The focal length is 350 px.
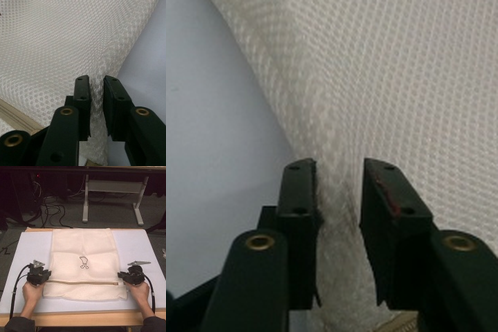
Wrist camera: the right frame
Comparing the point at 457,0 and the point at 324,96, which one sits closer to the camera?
the point at 324,96

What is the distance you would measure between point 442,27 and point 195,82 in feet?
0.457

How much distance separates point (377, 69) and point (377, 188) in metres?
0.110

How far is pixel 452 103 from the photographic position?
0.185m

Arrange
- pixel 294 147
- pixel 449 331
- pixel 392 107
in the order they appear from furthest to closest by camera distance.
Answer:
pixel 392 107
pixel 294 147
pixel 449 331

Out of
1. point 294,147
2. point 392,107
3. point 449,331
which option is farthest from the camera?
point 392,107

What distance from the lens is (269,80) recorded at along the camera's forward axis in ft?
0.472

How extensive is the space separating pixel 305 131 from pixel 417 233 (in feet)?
0.198

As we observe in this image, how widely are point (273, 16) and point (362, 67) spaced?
5.9cm

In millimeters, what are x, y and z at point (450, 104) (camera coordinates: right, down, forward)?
(61, -32, 185)

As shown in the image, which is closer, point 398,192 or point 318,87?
point 398,192

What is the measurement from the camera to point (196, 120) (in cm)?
15.0

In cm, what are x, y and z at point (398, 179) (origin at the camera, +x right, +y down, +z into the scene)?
(1.7, 0.4, 9.3)

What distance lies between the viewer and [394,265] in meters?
0.077

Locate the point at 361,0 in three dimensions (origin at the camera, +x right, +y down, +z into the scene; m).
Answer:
(0.016, -0.091, 0.193)

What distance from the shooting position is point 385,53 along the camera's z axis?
0.188 metres

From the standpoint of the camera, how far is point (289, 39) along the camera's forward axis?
0.444 feet

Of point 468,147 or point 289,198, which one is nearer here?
point 289,198

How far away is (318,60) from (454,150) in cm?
8.1

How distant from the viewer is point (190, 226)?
130 mm

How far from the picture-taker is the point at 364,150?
16.3cm

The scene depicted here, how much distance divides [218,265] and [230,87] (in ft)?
0.268

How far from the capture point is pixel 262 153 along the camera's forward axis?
147 mm
